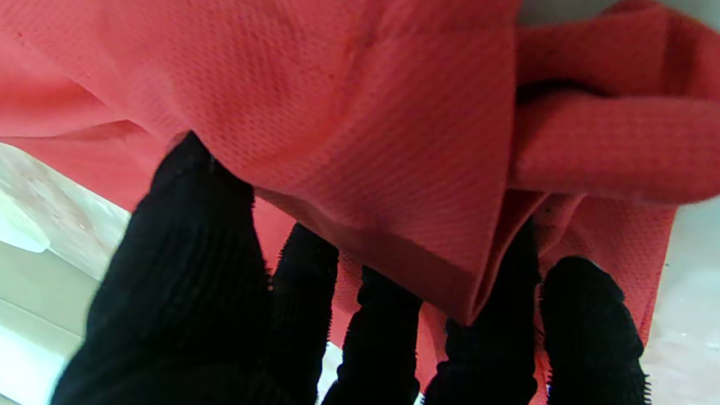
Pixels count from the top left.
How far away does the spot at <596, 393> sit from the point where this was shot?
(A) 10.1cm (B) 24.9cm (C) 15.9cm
A

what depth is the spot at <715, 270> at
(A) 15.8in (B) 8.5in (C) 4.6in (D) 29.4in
C

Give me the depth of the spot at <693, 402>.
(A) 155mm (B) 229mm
A

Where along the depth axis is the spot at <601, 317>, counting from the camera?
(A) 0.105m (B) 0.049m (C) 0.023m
A

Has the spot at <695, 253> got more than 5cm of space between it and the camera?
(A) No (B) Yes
B

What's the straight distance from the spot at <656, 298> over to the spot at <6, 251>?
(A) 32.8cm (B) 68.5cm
B

